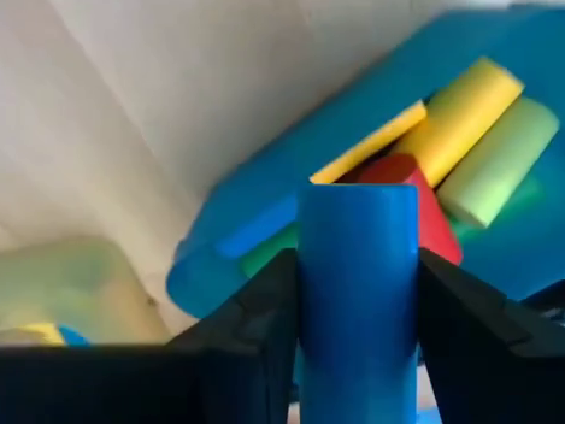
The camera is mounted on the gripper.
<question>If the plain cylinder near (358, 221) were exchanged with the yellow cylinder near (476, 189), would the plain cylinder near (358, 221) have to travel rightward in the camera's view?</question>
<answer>Yes.</answer>
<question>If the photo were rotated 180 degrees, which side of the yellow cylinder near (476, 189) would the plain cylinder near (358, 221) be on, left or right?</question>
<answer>Right.</answer>
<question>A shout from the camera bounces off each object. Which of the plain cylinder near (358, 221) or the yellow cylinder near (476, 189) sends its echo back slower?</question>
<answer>The yellow cylinder.</answer>
